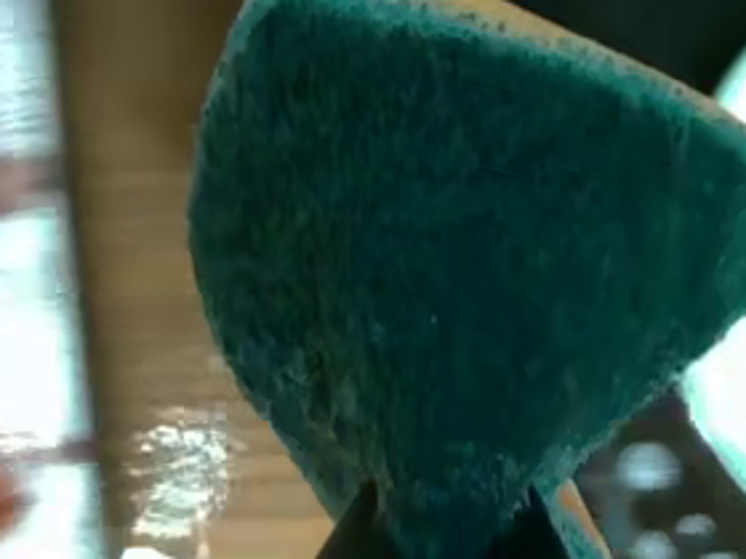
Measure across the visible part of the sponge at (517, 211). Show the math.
Real span ~ 4.9 cm
Edges: (349, 504), (611, 50)
Span in pixels = sqrt((611 - 349)**2 + (504 - 50)**2) = 524 px
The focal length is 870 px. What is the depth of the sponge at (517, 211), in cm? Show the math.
Depth = focal length * real span / span in pixels = 870 * 4.9 / 524 = 8.1 cm
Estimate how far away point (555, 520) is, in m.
0.081
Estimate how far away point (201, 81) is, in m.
0.219
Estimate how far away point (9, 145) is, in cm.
20.1
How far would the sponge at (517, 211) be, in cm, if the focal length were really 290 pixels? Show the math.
Depth = focal length * real span / span in pixels = 290 * 4.9 / 524 = 2.7 cm
